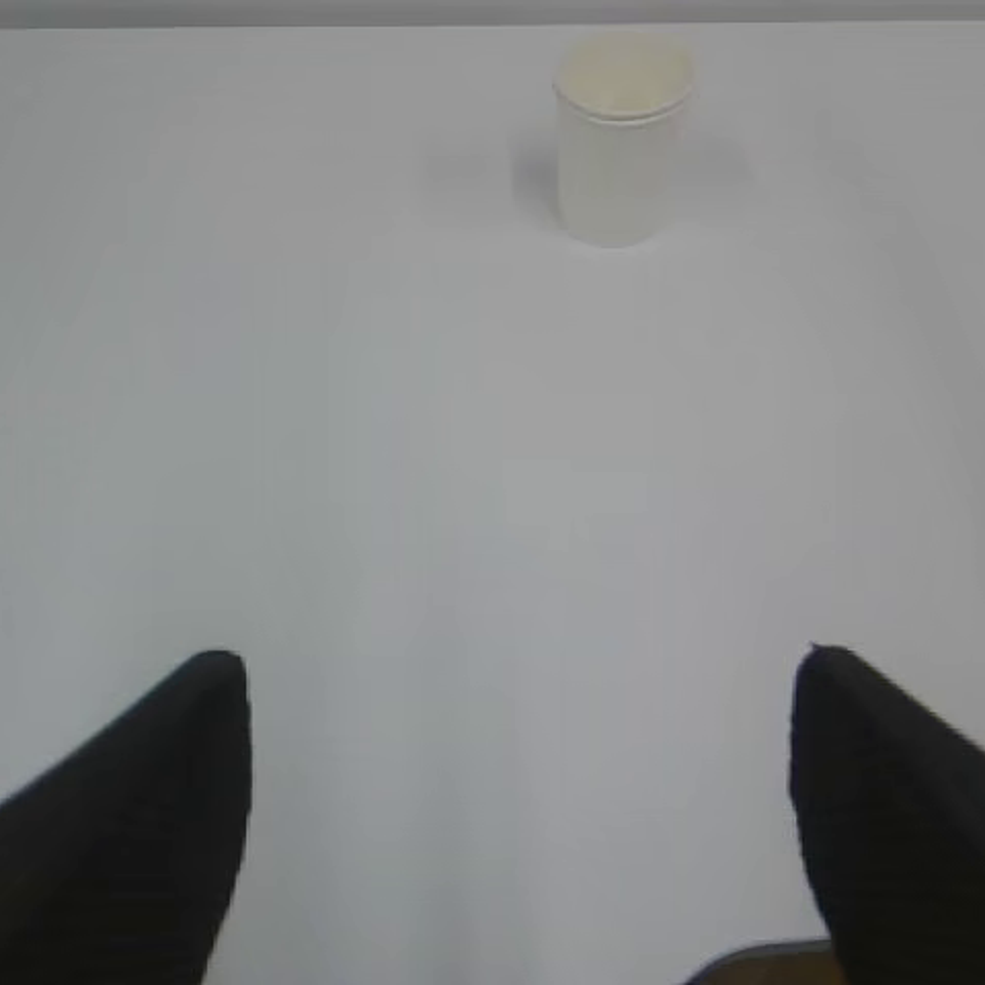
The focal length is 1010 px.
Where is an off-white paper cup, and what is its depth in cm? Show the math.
Position in the image: (622, 83)
Edge pixels: (559, 138), (676, 138)
Apparent size = 676 − 559 = 117 px
True size ≈ 5.6 cm
Distance = focal length × true size ÷ apparent size = 1010 × 5.6 ÷ 117 = 48.3 cm
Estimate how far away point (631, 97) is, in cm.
49.4
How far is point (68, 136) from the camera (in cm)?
57.9
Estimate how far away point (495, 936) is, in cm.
32.4
